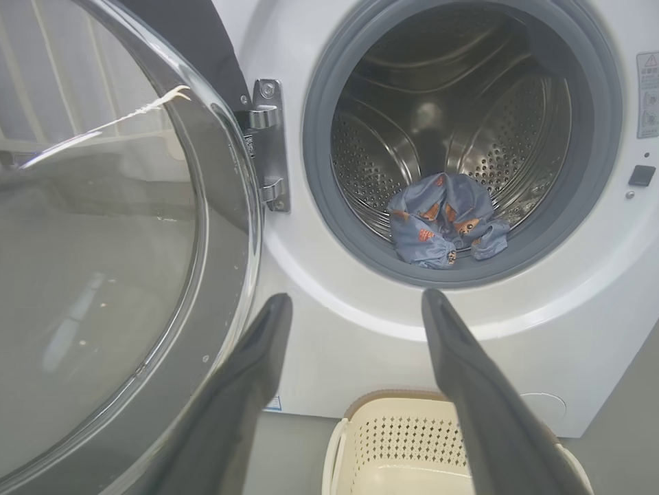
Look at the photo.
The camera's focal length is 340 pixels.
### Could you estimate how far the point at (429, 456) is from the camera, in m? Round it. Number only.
0.53

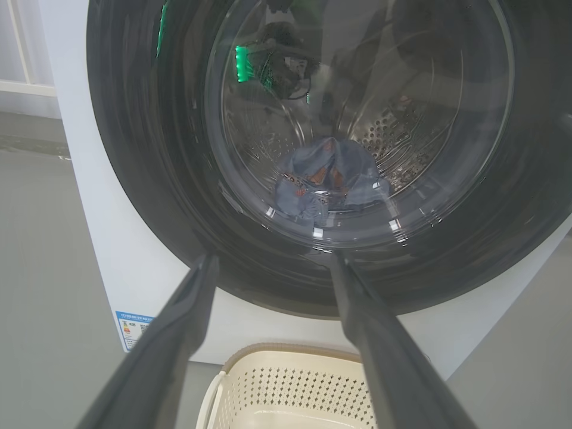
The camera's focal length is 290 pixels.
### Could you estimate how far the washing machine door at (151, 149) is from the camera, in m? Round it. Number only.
0.30

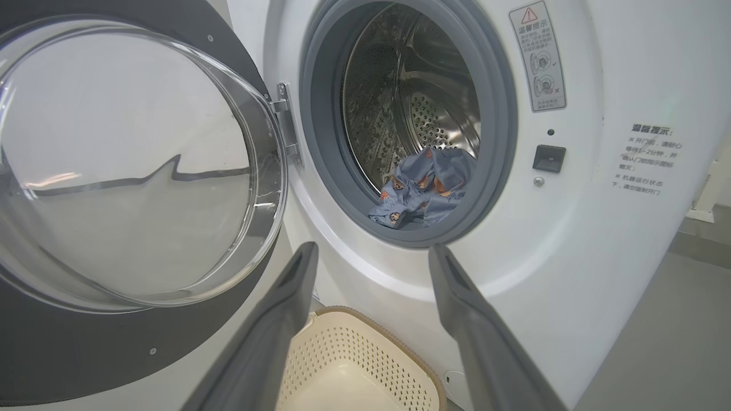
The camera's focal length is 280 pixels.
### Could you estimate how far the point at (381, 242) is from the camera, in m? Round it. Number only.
0.48

